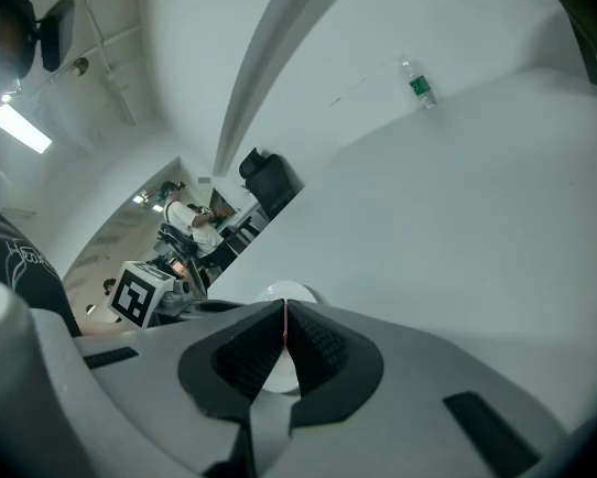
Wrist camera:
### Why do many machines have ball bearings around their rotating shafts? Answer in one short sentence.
Ball bearings reduce friction so the shafts can turn smoothly with less wear.

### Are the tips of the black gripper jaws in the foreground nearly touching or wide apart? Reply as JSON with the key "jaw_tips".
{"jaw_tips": "nearly touching"}

### So how far away from us is the plate at pixel [291, 293] in this picture, in mm?
239

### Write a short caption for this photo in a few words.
Gripper's view of a white workspace

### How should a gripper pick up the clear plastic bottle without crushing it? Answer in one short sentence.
Grip it gently around the middle with just enough force to stop it slipping.

